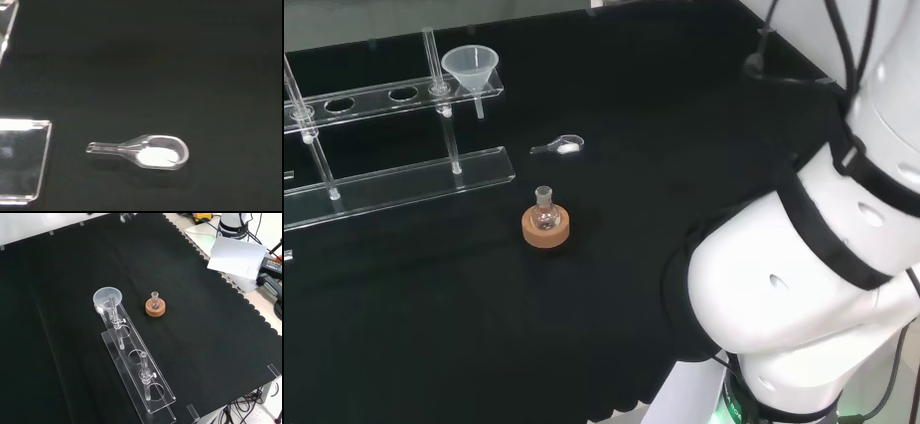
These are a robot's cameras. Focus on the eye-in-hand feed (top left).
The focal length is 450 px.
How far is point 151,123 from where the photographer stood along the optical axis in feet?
1.69

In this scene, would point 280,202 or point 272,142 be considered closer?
point 280,202

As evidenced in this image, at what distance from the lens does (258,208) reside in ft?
1.48

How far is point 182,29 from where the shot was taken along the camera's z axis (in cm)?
61.5

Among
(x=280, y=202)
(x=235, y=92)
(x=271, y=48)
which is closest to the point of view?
(x=280, y=202)

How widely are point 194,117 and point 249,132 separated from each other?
0.207 feet

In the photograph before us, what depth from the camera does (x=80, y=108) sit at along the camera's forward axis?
52.5cm

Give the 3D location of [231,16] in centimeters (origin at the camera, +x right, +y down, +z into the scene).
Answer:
(12.8, -12.7, 63.4)

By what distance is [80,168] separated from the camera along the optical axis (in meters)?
0.47

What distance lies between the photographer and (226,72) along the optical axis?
22.29 inches

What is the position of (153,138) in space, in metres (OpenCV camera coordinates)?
(0.013, 0.035, 0.484)

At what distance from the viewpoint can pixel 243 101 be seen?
537 mm

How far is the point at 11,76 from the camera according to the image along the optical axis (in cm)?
55.3

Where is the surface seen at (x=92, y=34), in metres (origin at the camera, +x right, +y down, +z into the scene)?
(-0.065, -0.095, 0.604)

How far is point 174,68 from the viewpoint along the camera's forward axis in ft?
1.86

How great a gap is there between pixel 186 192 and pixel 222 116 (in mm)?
108

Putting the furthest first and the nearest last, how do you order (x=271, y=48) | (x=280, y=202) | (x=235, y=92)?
(x=271, y=48) > (x=235, y=92) > (x=280, y=202)

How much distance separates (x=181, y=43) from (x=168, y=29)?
0.104ft

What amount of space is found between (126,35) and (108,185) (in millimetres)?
224

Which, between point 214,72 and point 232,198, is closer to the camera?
point 232,198

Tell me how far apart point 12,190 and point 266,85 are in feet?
1.04

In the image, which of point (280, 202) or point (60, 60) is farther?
point (60, 60)

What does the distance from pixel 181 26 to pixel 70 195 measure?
285mm
